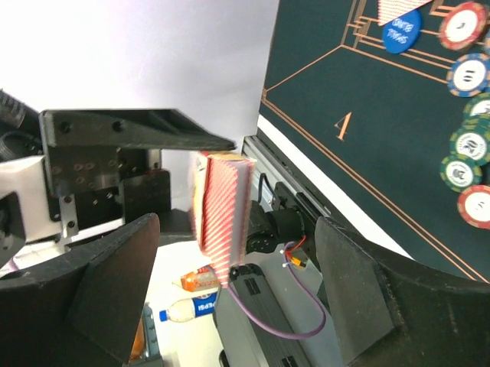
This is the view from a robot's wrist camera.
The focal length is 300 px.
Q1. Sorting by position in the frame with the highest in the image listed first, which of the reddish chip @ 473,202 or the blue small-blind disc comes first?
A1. the blue small-blind disc

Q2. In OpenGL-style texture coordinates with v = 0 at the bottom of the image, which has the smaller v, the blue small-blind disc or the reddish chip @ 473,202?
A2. the reddish chip

